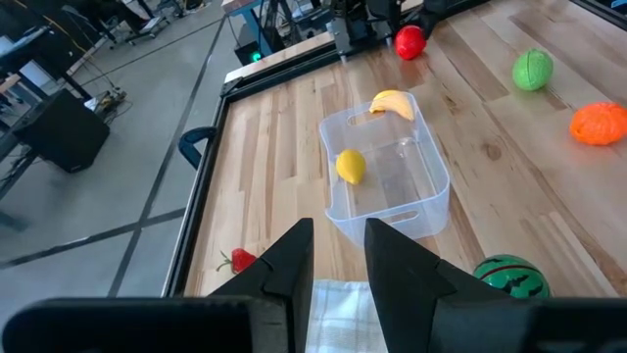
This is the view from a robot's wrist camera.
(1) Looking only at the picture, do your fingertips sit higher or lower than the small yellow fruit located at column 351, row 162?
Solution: Lower
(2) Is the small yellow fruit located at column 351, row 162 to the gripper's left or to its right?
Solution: Right
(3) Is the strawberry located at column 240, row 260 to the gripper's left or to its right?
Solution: Left
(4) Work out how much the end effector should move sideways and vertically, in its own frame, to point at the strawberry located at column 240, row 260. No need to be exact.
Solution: Left 12 centimetres, down 21 centimetres
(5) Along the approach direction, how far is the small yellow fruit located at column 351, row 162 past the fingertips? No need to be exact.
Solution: Around 36 centimetres
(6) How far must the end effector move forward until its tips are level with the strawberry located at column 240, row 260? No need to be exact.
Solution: Around 29 centimetres
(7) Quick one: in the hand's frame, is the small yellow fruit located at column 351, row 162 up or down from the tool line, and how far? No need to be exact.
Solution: Down 8 centimetres
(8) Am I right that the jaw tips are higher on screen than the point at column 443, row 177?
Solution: No
